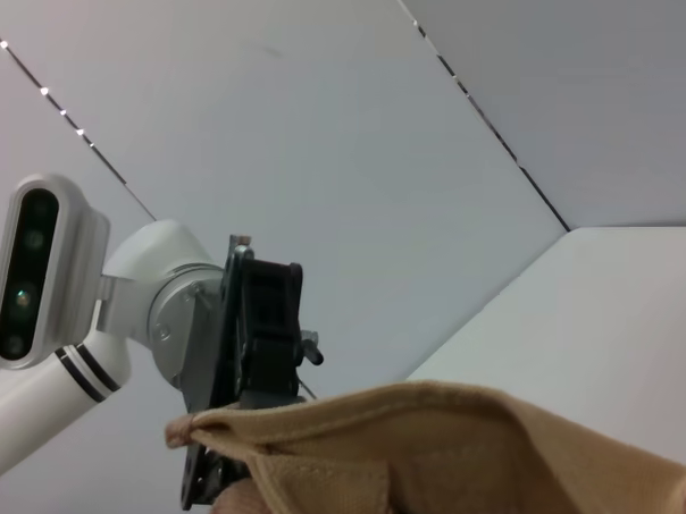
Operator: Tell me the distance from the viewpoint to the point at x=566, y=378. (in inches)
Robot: 25.6
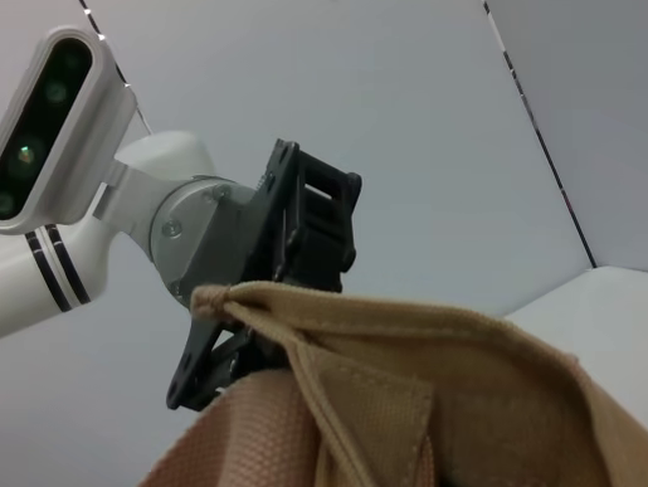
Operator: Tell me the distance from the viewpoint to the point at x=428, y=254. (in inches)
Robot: 36.0
